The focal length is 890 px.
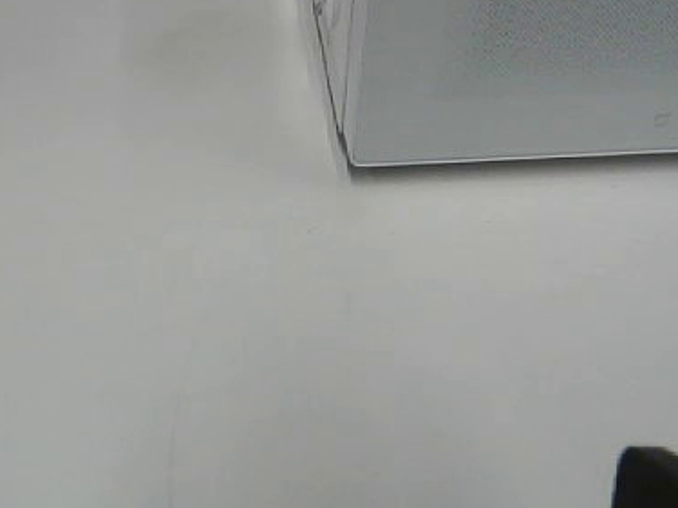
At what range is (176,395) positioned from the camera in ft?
1.397

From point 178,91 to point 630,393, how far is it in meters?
0.339

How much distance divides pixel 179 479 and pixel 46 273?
0.497ft

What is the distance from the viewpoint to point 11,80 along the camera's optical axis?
0.596 m

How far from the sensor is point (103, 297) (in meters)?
0.466

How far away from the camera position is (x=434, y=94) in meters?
0.495

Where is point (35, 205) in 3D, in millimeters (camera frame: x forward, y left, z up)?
(512, 179, 29)

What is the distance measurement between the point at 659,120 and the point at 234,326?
0.270 meters

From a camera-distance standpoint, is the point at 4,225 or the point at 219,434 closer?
the point at 219,434

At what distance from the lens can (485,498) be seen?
39.9 cm

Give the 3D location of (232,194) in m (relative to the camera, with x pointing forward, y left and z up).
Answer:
(0.528, 0.063, 0.036)

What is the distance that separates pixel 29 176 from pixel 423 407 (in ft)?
0.907

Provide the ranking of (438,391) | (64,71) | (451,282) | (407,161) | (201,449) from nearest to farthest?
(201,449)
(438,391)
(451,282)
(407,161)
(64,71)

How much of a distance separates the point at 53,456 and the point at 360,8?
268 millimetres

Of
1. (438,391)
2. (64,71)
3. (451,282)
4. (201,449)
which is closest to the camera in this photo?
(201,449)

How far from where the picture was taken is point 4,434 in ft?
1.325

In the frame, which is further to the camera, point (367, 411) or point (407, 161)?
point (407, 161)

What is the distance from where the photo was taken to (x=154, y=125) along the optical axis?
56.9 centimetres

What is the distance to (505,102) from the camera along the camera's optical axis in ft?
1.665

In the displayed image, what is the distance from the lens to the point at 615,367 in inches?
17.84

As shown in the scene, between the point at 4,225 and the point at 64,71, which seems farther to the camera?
the point at 64,71

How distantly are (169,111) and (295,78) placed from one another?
0.298 ft

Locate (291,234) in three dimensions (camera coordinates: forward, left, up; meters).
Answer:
(0.507, 0.027, 0.011)
